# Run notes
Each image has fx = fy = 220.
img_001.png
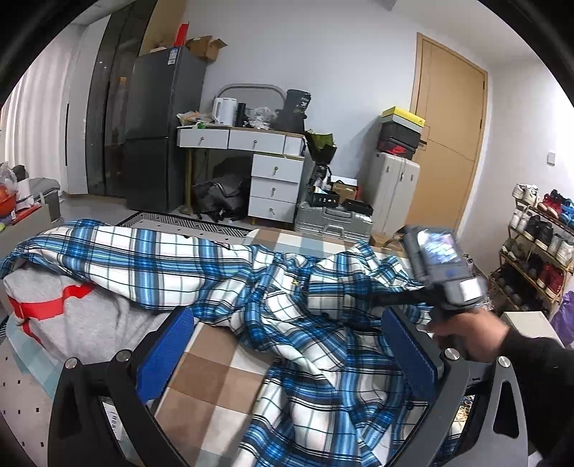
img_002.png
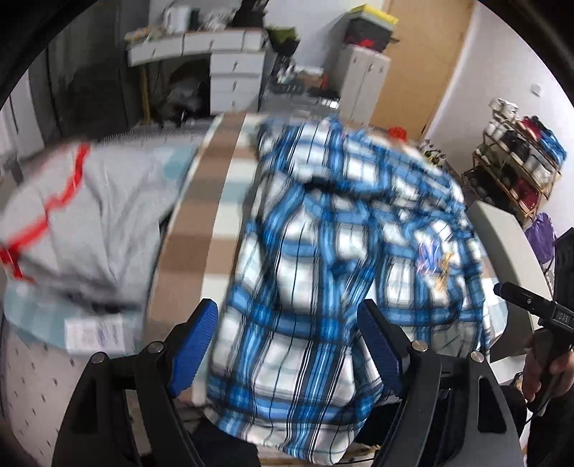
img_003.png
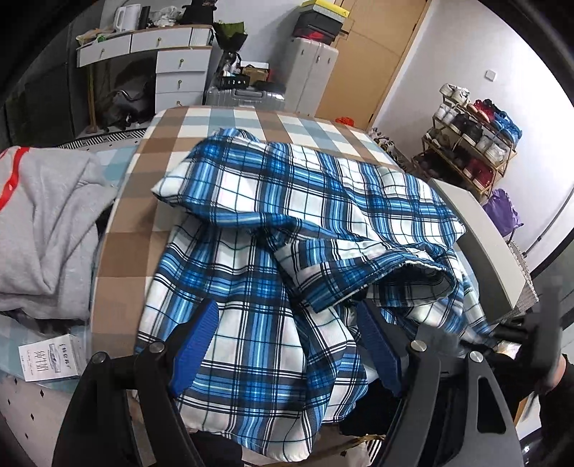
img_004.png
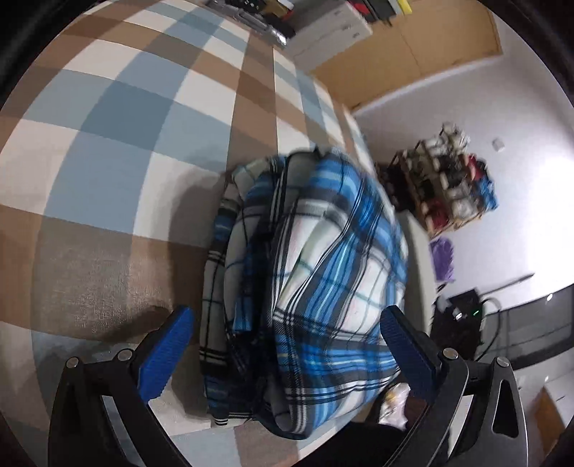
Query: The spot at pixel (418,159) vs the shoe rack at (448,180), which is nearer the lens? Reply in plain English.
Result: Out of the spot at pixel (418,159) and the shoe rack at (448,180), closest to the camera is the shoe rack at (448,180).
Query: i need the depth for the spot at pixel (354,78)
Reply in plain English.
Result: The estimated depth of the spot at pixel (354,78) from the camera is 4.8 ft.
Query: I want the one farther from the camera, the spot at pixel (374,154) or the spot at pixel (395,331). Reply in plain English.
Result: Of the spot at pixel (374,154) and the spot at pixel (395,331), the one sitting further away is the spot at pixel (374,154).
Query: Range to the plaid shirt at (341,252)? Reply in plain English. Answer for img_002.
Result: The camera is separated from the plaid shirt at (341,252) by 0.9 ft.
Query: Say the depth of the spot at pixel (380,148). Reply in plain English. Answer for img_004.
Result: The distance between the lens and the spot at pixel (380,148) is 5.6 ft.
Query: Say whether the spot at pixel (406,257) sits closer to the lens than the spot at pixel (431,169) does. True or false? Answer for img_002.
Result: true
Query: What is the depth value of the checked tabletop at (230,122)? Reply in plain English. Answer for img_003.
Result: Along the camera's viewing axis, the checked tabletop at (230,122) is 1.3 ft out.
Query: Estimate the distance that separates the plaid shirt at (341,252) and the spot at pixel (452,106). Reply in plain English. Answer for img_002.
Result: The Euclidean distance from the plaid shirt at (341,252) to the spot at pixel (452,106) measures 7.7 ft.
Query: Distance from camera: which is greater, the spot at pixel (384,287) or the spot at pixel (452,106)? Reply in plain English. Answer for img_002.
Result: Out of the spot at pixel (384,287) and the spot at pixel (452,106), the one further from the camera is the spot at pixel (452,106).
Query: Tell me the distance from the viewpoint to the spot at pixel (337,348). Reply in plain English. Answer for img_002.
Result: Along the camera's viewing axis, the spot at pixel (337,348) is 0.6 ft out.
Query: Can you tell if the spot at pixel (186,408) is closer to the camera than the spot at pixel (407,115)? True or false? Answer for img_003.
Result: true
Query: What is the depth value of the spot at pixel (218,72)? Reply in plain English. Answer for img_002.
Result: In camera coordinates, the spot at pixel (218,72) has a depth of 3.4 ft.
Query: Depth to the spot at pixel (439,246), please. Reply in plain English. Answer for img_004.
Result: The spot at pixel (439,246) has a depth from the camera of 3.6 ft.
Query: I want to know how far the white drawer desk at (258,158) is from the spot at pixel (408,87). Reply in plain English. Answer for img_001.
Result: distance from the white drawer desk at (258,158) to the spot at pixel (408,87) is roughly 4.7 ft
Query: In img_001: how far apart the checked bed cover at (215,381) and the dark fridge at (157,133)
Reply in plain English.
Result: Taking depth into account, the checked bed cover at (215,381) and the dark fridge at (157,133) are 5.5 ft apart.
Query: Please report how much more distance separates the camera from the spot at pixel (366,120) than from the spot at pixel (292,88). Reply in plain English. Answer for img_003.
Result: The spot at pixel (366,120) sits deeper in the scene than the spot at pixel (292,88), by 2.6 ft.
